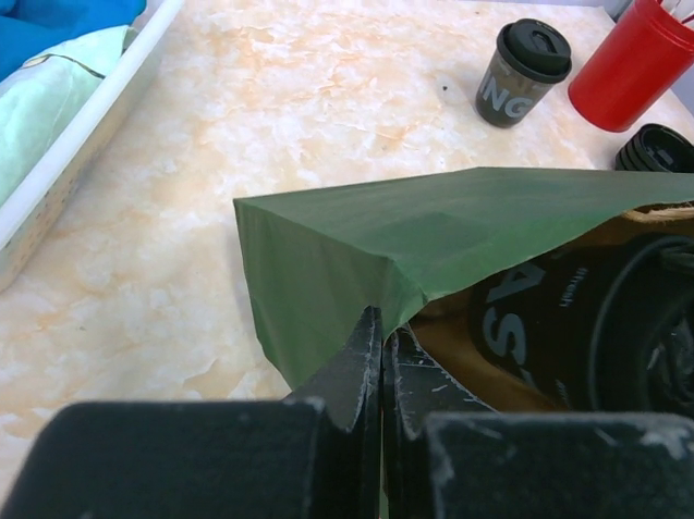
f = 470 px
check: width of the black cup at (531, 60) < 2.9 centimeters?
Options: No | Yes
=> No
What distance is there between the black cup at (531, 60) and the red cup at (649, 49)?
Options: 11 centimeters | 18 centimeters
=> 18 centimeters
